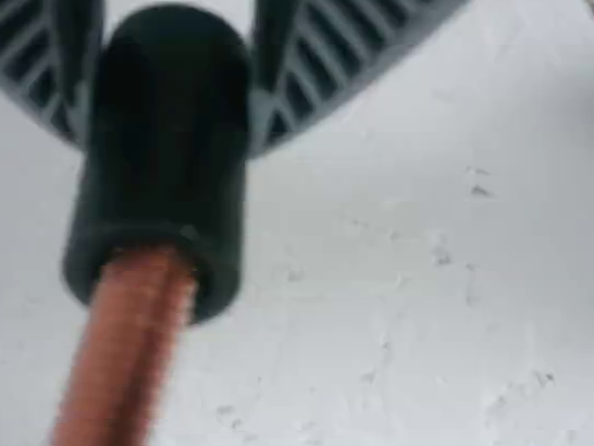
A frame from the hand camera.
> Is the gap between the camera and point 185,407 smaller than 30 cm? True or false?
true
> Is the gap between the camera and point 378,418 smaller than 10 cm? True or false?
false
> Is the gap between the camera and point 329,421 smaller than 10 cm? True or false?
false
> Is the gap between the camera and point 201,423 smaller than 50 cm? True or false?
true
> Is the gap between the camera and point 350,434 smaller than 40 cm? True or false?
true
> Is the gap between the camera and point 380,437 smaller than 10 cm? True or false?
false
